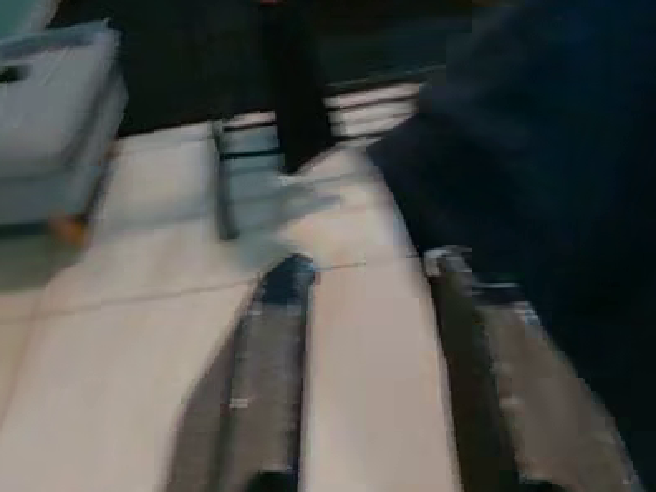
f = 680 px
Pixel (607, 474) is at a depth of 0.069 m.
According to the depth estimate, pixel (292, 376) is 0.079 m from the camera.
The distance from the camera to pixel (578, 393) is 0.079 m.
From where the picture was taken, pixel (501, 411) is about 0.077 m away.
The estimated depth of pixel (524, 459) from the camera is 0.070 m.
